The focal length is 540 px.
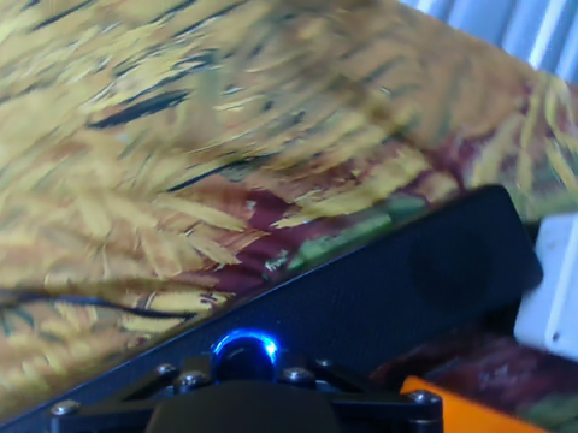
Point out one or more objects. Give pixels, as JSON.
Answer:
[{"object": "round blue-ringed knob", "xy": [246, 354]}]

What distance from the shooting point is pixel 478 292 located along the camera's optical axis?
285 mm

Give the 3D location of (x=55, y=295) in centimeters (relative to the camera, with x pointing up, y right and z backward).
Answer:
(-4.6, -13.6, -31.2)

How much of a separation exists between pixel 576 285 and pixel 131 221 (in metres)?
0.242

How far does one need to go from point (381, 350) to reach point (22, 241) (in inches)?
8.36

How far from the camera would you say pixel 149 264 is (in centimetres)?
31.9

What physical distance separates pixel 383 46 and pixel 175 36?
131 mm

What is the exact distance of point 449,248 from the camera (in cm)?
28.4

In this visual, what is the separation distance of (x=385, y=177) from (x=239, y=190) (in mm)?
92

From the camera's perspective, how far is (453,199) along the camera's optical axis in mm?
296

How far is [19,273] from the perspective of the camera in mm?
311

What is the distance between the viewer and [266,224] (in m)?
0.330

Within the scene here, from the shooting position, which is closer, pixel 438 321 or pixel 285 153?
pixel 438 321

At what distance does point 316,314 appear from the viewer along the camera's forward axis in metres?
0.274

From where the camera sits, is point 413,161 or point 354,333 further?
point 413,161

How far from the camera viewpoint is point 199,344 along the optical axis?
25.8cm

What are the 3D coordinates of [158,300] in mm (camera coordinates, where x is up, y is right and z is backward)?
(-50, -77, -318)
